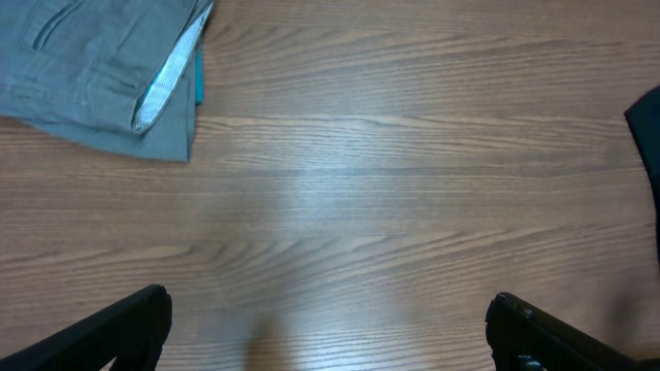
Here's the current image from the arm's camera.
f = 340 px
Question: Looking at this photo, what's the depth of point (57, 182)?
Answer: 39.5 cm

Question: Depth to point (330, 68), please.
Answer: 45.1 cm

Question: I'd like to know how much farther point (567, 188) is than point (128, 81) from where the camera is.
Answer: 15.4 cm

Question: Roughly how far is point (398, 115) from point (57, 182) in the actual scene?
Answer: 43.5 cm

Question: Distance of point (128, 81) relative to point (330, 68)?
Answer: 24.0 cm

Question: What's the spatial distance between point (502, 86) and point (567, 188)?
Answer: 18.1 cm

